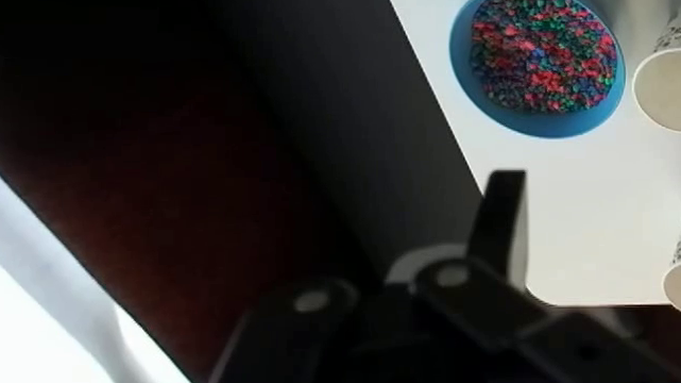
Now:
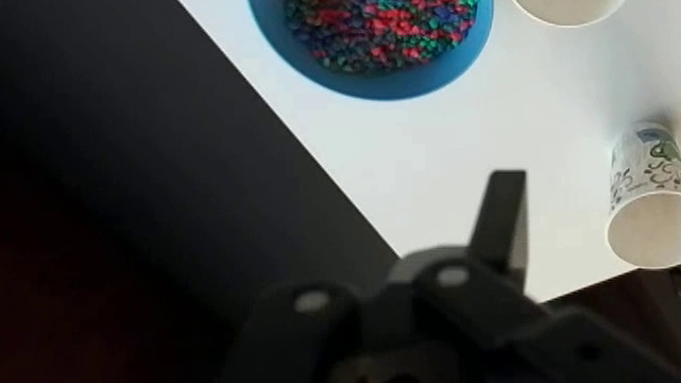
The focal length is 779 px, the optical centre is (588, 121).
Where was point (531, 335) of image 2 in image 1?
on the gripper
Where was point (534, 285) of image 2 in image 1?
[600, 293]
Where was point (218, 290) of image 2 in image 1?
[352, 208]
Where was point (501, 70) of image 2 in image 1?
[618, 130]
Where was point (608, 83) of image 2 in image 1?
out of view
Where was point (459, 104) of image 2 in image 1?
[579, 144]
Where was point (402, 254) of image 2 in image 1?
hidden
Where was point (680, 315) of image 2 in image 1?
out of view
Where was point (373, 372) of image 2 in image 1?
on the gripper
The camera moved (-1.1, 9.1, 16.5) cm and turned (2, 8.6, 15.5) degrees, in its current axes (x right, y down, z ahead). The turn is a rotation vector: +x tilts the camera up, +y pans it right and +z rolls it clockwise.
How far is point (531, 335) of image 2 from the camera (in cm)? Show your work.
In image 1: it moves with the camera, so can't triangulate
Depth ≈ 9.4 cm
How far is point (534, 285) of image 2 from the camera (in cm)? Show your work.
In image 1: (600, 293)
Lens distortion: small
With the camera's turn undone = (600, 293) rotated by (-2, -8.6, -15.5) degrees = (534, 329)
Disparity in y = 329 - 285 = 44 px
Pixels from centre = 329 - 121 = 208 px
Depth = (focal length × move down - pixels from centre × move ahead) / disparity = (779 × 9.1 - 208 × 16.5) / 44 = (7088.9 - 3432) / 44 = 3656.9 / 44 = 83.1 cm
